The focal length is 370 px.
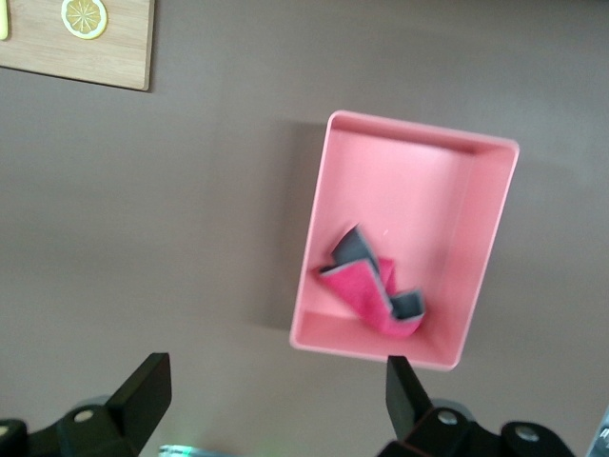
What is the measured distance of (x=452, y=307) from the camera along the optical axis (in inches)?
21.82

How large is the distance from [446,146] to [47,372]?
30.08 inches

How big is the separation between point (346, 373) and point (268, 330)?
156 millimetres

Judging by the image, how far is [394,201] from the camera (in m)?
0.569

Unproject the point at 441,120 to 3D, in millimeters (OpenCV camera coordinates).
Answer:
(198, -161, 540)

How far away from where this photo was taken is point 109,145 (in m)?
0.550

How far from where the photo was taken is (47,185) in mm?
564

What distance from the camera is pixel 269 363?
63.1 cm

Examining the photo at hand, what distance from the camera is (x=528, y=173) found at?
557mm

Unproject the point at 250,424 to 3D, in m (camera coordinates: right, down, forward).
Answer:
(-0.101, 0.349, 0.659)

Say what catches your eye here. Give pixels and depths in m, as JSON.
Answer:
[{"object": "bin", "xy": [457, 343], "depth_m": 0.527}, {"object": "cloth", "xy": [366, 290], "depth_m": 0.555}, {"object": "board", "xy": [105, 57], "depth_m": 0.514}]

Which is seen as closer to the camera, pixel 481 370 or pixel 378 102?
pixel 378 102

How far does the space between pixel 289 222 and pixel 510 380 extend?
0.473 m

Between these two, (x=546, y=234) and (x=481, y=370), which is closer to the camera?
(x=546, y=234)

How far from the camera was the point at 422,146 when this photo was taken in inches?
21.59

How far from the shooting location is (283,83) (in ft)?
1.739

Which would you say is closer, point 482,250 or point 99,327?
point 482,250

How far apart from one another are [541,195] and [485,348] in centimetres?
26.9
